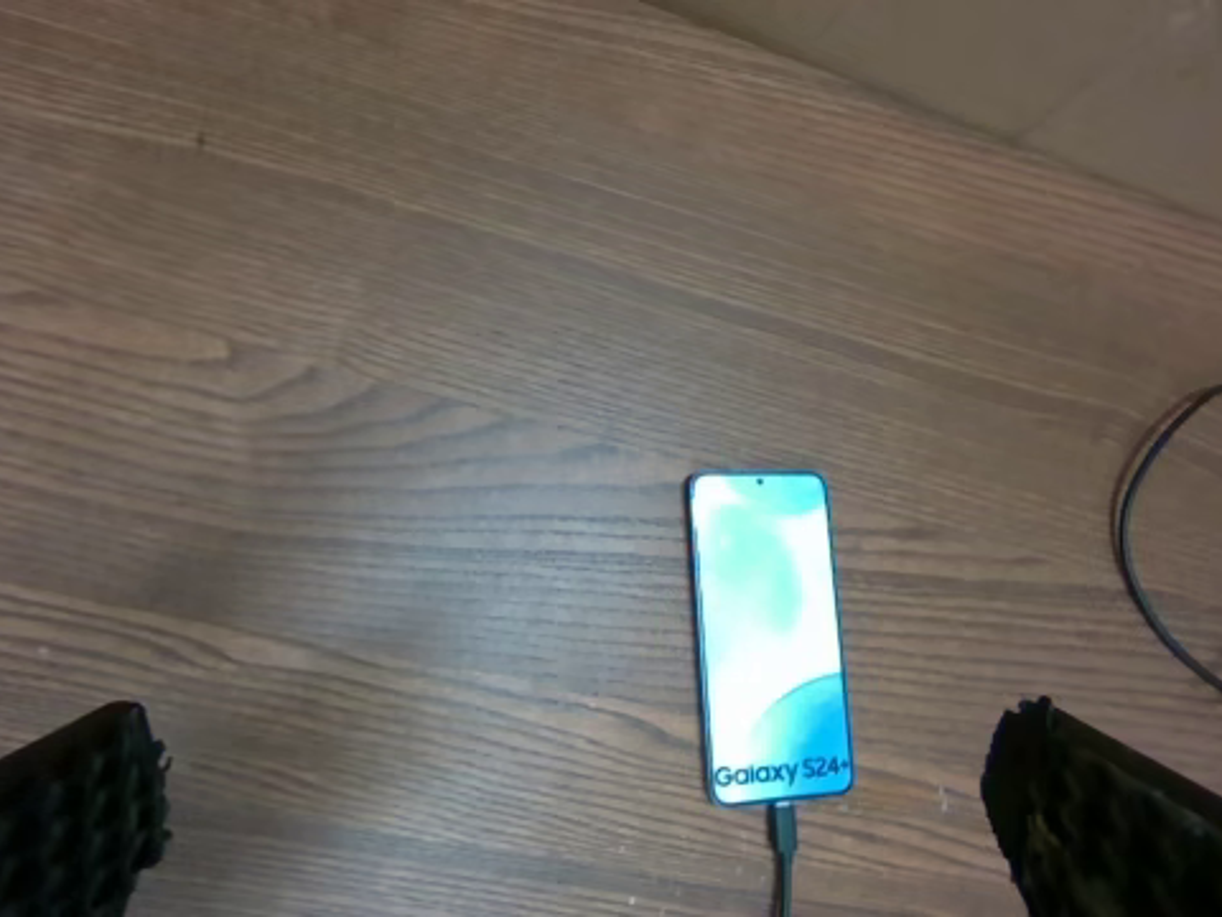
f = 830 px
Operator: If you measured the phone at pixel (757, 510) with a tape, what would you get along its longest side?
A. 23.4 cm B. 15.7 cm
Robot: B
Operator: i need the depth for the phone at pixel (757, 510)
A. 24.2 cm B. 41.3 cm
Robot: B
